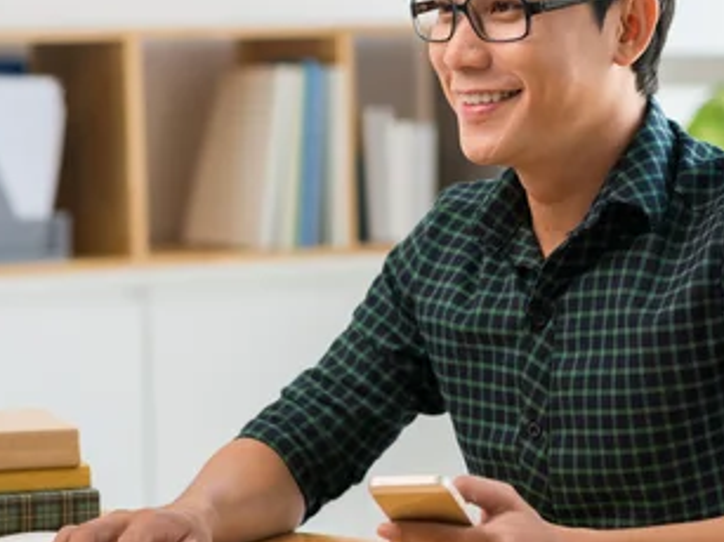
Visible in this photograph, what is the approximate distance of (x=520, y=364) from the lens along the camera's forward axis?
10.4ft

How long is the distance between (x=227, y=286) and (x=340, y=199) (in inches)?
12.7

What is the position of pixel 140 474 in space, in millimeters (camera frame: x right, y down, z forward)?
(-375, 345, 5994)

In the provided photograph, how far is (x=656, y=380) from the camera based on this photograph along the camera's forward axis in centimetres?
305

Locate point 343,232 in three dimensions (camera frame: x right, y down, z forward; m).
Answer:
(-0.03, -0.07, 6.35)

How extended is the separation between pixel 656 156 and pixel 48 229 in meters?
3.01

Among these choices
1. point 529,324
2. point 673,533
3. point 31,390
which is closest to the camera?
point 673,533

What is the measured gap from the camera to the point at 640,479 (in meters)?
3.10

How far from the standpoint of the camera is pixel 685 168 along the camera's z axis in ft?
10.3

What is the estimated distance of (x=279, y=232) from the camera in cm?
629

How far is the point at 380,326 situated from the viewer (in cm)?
341

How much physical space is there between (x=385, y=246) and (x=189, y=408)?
0.54m

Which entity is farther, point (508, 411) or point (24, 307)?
point (24, 307)

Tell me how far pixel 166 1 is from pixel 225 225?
445 mm

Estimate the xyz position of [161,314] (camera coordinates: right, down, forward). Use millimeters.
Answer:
(-343, 75, 6050)

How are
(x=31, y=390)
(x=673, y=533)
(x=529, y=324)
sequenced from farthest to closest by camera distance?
(x=31, y=390), (x=529, y=324), (x=673, y=533)

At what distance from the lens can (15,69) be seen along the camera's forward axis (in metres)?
6.12

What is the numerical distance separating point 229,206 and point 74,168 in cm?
29

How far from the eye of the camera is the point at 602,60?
3165 millimetres

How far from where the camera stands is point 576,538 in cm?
259

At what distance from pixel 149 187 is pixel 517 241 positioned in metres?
3.31

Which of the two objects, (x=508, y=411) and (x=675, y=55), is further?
(x=675, y=55)

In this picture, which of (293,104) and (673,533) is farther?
(293,104)
